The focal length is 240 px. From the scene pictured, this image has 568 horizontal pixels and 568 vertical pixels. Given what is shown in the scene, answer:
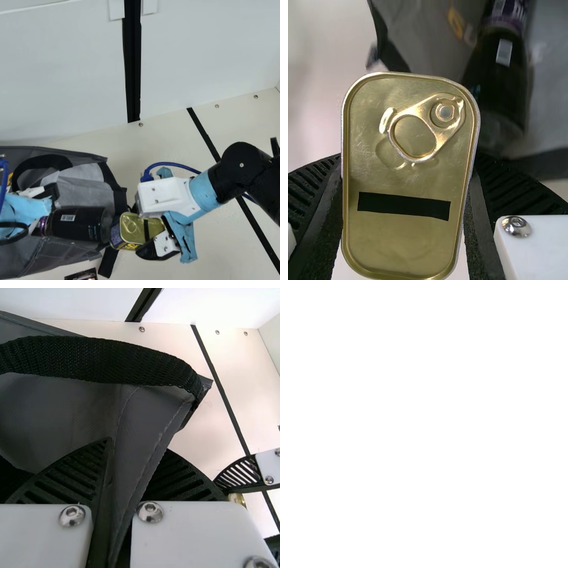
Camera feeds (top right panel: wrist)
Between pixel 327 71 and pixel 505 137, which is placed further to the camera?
pixel 327 71

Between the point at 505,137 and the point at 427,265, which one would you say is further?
the point at 505,137

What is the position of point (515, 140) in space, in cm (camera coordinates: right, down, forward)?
(8.4, 0.0, 23.0)

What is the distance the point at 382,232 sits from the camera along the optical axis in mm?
100

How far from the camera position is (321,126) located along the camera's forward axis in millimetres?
298

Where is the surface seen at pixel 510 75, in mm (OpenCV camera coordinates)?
(83, -65, 238)

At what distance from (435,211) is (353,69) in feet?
0.912

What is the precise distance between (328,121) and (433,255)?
249 millimetres

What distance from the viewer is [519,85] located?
23.5cm

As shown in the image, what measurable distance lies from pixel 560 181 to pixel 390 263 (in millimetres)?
241

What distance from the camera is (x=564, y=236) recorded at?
2.35 inches

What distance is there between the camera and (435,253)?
0.332 ft

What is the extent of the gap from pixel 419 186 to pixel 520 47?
225 mm

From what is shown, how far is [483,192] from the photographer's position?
86 millimetres

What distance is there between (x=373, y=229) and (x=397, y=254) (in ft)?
0.050

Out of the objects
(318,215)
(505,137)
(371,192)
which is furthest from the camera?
(505,137)

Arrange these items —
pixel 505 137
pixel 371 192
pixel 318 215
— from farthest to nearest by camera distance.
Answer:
pixel 505 137 > pixel 371 192 > pixel 318 215

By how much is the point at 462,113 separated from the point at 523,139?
0.159 meters

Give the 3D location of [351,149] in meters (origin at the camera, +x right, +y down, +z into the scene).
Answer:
(-0.031, 0.004, 0.094)

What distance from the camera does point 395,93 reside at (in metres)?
0.091

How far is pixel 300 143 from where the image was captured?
0.291m

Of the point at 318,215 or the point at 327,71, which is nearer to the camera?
the point at 318,215

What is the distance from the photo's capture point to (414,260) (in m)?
0.102
